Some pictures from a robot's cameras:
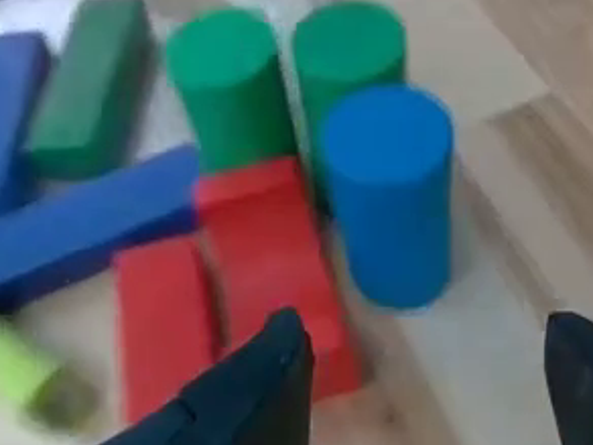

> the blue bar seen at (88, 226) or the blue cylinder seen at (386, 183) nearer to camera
the blue cylinder
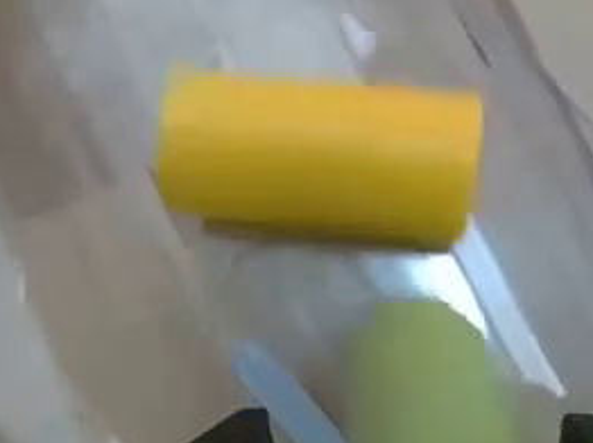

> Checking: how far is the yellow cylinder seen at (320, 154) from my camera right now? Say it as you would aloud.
fourteen centimetres
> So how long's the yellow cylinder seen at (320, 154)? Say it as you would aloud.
six centimetres
